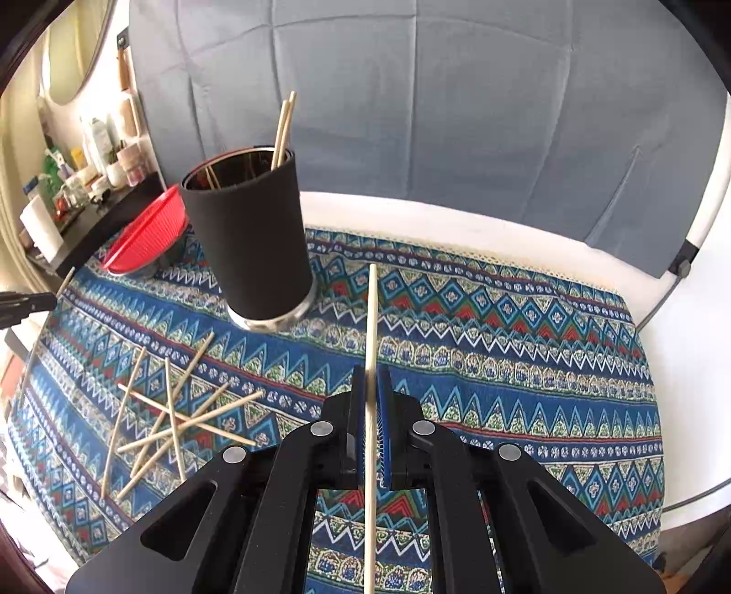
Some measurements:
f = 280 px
The estimated depth of point [144, 367] from the camera is 24.9 cm.
Measured in 3D, the distance from point [433, 125] to the red colander at [144, 238] is 42.4 cm.
Comparing how far point [271, 237] and the red colander at [144, 238] are from the camera, the farther is the red colander at [144, 238].
The distance from the camera to the black cylindrical holder at [249, 238] is 20.8 cm.
